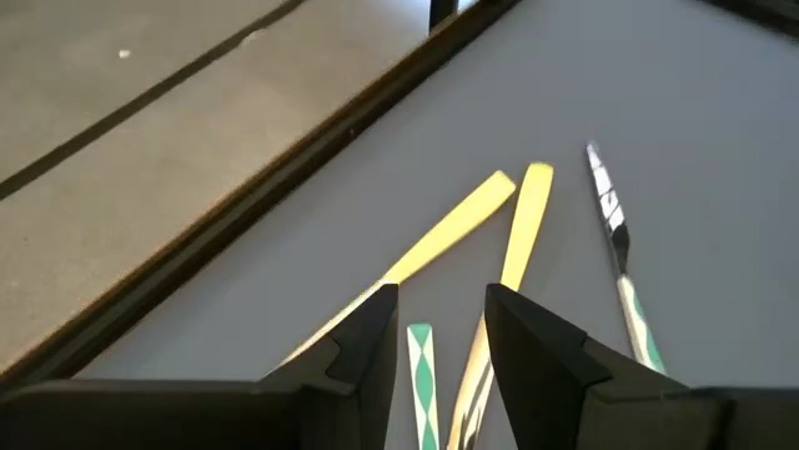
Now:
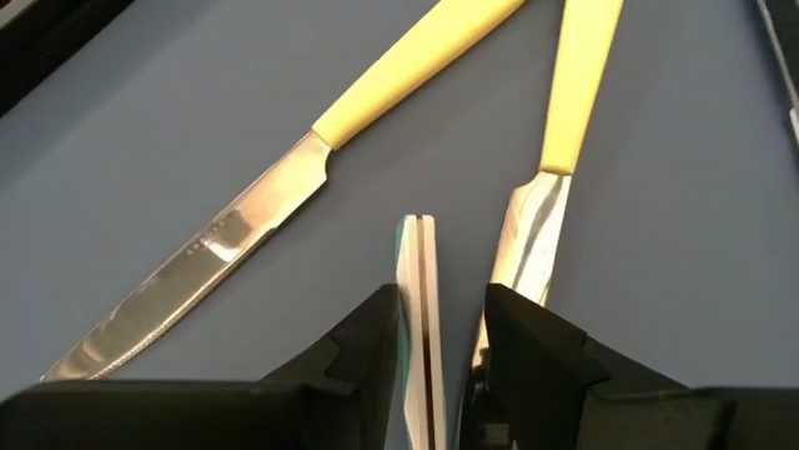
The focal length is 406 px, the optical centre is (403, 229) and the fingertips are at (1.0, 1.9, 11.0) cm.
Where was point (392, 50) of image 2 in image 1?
[431, 231]
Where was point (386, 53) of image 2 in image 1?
[428, 233]
